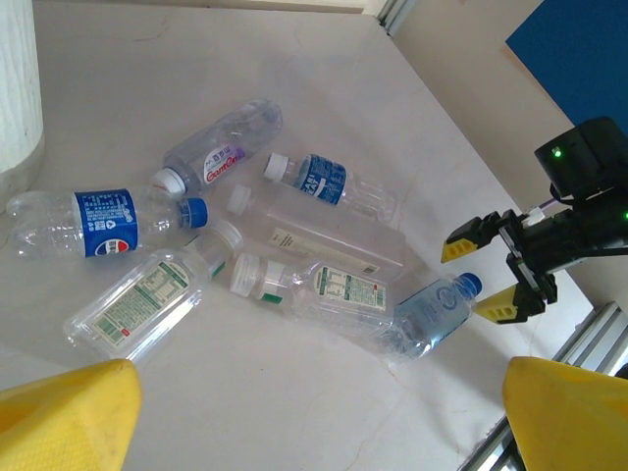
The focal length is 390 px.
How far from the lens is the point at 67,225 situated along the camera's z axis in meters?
0.303

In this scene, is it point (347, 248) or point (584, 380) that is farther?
point (347, 248)

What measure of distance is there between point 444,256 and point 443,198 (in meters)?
0.159

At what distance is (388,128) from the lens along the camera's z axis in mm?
636

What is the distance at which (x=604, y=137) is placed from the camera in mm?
357

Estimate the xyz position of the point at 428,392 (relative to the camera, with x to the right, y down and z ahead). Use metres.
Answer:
(0.128, 0.178, 0.431)

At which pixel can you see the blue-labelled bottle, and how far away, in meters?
(98, 221), 0.313 meters

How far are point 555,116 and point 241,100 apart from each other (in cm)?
54.5

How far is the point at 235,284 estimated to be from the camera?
0.363m

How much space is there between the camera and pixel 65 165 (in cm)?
38.0

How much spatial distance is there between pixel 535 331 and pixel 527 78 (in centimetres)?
44.8

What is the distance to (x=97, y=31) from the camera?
47.8 centimetres

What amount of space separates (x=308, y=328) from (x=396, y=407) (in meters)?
0.126

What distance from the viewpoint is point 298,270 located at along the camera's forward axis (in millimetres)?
381

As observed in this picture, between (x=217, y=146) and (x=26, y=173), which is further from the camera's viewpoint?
(x=217, y=146)

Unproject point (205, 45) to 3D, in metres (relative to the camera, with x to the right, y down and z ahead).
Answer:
(-0.156, -0.271, 0.548)

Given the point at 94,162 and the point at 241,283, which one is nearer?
the point at 241,283

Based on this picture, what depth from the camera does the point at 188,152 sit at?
386 millimetres
